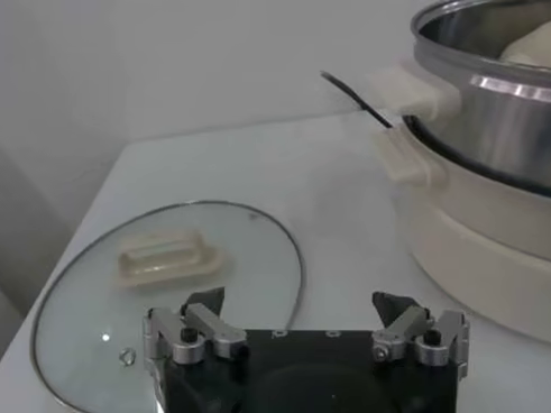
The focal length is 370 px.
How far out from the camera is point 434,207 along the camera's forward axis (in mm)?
327

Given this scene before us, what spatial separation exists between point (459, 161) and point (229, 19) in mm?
461

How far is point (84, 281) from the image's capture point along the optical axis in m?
0.429

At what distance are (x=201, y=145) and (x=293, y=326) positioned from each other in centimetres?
41.0

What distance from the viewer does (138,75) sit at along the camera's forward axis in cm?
63.3

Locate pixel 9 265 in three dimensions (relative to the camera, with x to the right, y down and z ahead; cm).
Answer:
(-62.2, 13.8, 86.3)

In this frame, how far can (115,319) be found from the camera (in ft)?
1.251

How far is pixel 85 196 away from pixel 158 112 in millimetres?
251

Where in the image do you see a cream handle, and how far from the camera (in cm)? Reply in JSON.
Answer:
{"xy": [168, 257], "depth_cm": 38.4}

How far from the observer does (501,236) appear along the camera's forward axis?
0.280 metres

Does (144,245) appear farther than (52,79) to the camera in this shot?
No

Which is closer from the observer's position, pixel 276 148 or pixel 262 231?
pixel 262 231

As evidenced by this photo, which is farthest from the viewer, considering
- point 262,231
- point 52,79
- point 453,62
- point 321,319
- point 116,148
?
point 116,148

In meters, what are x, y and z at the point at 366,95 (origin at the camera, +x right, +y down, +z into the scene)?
(0.169, -0.205, 0.683)

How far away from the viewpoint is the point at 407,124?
32.8 centimetres

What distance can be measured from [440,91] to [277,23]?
1.367 feet

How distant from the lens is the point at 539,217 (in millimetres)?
251

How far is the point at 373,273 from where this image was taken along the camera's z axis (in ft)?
1.298
